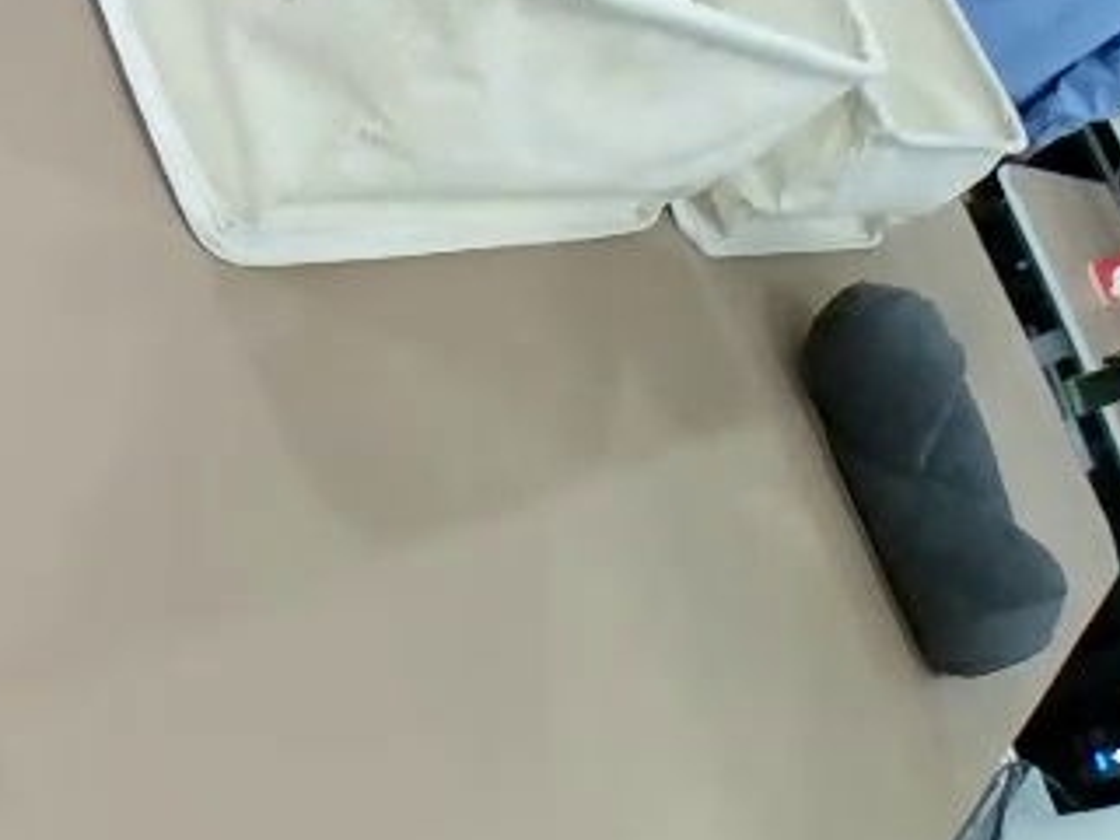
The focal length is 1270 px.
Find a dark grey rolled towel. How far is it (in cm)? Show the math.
Location: (939, 477)
Endpoints: (844, 292), (1013, 665)
Apparent size = √((1013 - 844)² + (665 - 292)²) = 409 px
Real size ≈ 21.0 cm
Depth = focal length · real size / apparent size = 1270 · 21.0 / 409 = 65.2 cm
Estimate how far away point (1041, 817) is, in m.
1.05
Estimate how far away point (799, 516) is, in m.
0.60
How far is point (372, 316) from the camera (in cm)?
39.8
